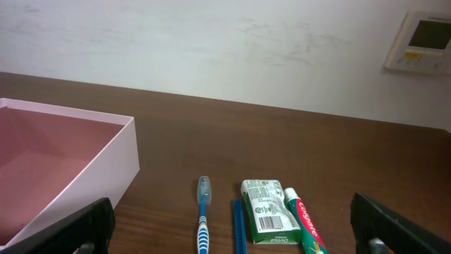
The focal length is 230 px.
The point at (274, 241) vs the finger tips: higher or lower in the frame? In the frame, the point at (274, 241) appears lower than the finger tips.
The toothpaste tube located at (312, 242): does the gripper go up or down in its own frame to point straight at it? It's down.
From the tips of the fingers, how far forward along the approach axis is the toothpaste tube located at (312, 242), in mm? 106 mm forward.
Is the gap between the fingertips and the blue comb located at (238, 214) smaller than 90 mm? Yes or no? no
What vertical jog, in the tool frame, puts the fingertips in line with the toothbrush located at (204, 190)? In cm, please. It's 13.2 cm down in the gripper's frame.
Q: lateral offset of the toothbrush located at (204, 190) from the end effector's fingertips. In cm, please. Around 2.6 cm to the left.
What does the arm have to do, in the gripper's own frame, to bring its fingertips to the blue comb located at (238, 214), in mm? You'd move 18 mm to the right, 150 mm down and 144 mm forward.
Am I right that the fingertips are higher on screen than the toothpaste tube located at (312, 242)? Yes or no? Yes.
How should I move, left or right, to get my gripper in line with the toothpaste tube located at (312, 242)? Hmm, right.
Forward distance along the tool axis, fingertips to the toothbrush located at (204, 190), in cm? About 16.9 cm.
